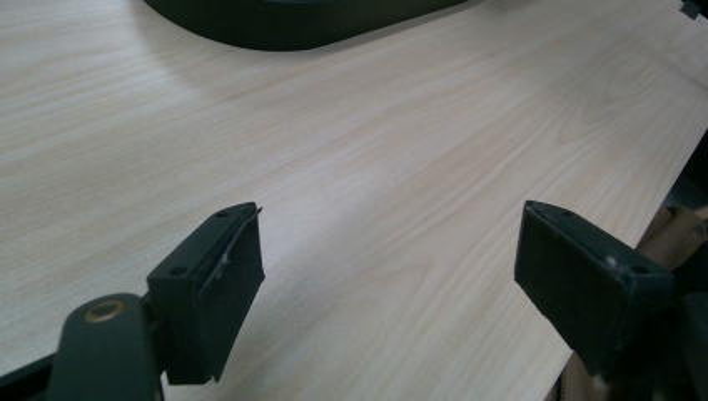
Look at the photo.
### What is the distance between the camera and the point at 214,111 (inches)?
about 6.7 in

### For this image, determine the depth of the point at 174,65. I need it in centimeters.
about 17.7 cm

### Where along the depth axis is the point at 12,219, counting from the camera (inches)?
about 4.9 in

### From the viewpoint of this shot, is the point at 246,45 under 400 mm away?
yes

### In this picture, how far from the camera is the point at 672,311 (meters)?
about 0.063 m

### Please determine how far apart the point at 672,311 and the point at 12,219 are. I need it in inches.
about 7.3 in

